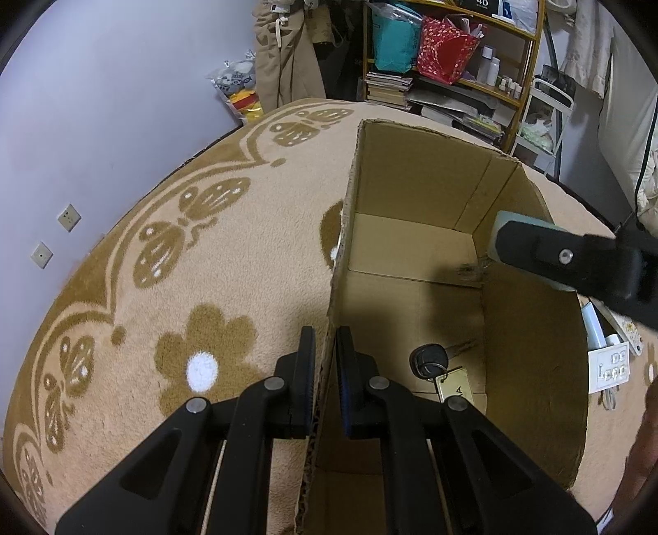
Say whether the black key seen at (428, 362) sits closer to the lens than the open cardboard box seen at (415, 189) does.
yes
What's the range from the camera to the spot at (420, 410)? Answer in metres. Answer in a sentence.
The camera is separated from the spot at (420, 410) by 0.067 metres.
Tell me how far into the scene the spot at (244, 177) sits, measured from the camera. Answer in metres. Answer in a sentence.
In this image, the depth of the spot at (244, 177) is roughly 0.319 metres.
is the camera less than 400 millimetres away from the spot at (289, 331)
yes
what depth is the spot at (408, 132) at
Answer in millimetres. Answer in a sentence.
The range from the camera to the spot at (408, 132) is 164 millimetres.
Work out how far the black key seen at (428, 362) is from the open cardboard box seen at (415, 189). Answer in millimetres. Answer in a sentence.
Between the black key seen at (428, 362) and the open cardboard box seen at (415, 189), the distance is 149 millimetres.
